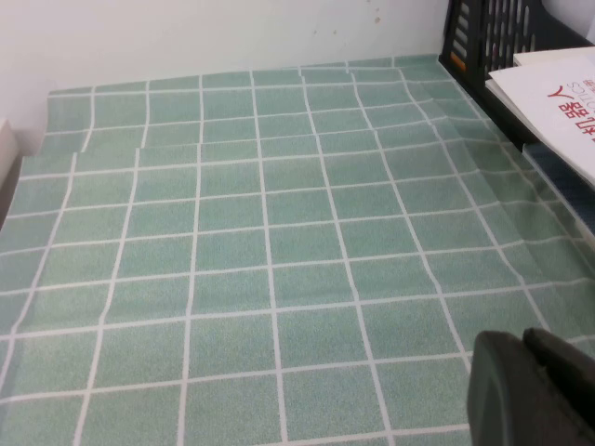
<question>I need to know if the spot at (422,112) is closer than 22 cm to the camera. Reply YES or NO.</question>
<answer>NO</answer>
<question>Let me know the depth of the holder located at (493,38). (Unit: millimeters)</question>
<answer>The depth is 511 mm.</answer>
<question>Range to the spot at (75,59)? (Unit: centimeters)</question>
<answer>57.6 cm or so.</answer>
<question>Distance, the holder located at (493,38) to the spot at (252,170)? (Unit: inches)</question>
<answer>~9.7 in</answer>
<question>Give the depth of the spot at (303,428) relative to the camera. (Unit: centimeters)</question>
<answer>It's 29.6 cm away.</answer>
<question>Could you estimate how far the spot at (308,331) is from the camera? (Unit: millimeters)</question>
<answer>Estimated at 346 mm.</answer>
